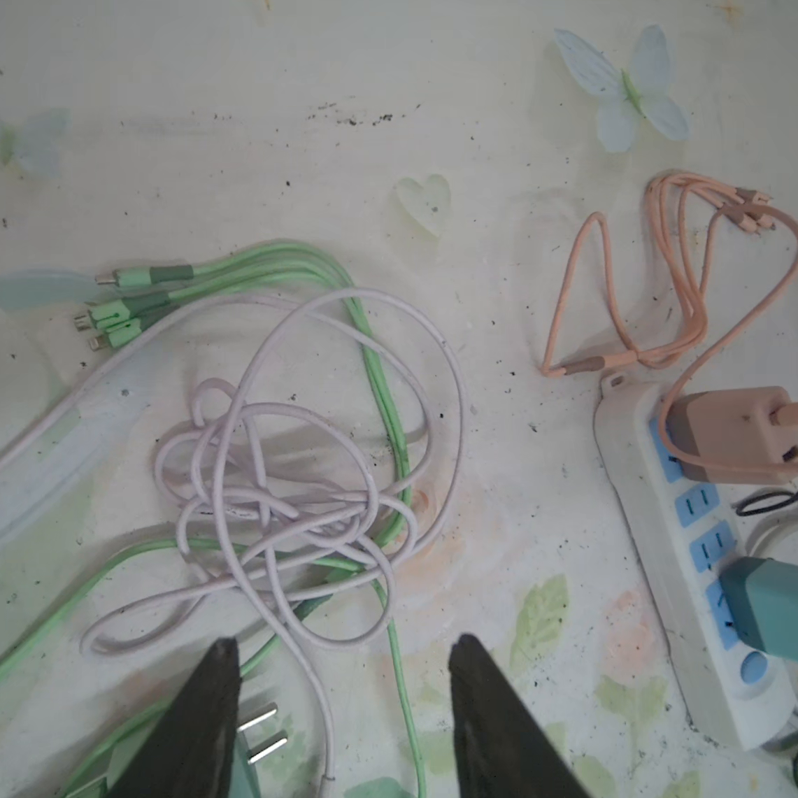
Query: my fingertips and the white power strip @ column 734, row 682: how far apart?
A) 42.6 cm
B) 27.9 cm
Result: B) 27.9 cm
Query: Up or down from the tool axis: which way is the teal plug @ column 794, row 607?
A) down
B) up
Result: A) down
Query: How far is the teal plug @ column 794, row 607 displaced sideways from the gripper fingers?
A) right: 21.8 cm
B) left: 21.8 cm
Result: A) right: 21.8 cm
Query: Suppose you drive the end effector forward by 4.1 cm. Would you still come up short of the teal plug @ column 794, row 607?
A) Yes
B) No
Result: A) Yes
